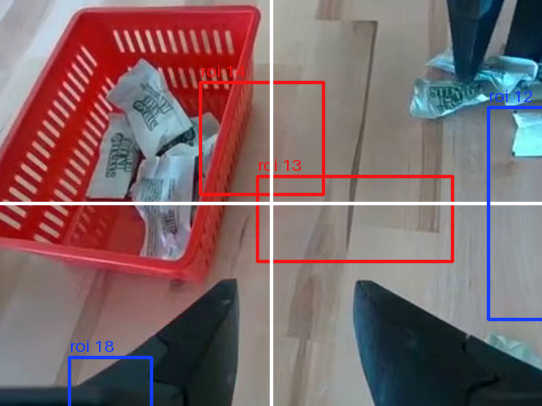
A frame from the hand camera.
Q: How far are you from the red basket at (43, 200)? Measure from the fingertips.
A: 0.176 metres
